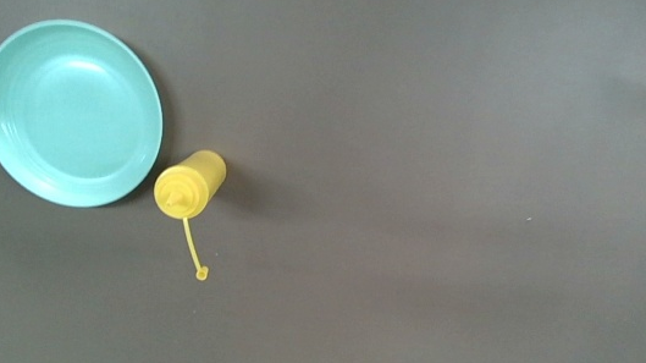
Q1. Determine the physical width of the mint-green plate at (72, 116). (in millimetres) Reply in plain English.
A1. The mint-green plate at (72, 116) measures 203 mm across.

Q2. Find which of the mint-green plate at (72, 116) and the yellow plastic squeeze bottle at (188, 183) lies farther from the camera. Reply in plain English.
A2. Of the mint-green plate at (72, 116) and the yellow plastic squeeze bottle at (188, 183), the more distant from the viewpoint is the mint-green plate.

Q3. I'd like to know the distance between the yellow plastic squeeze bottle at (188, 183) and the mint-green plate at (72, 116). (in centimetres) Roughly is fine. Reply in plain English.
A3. The yellow plastic squeeze bottle at (188, 183) and the mint-green plate at (72, 116) are 23 cm apart.

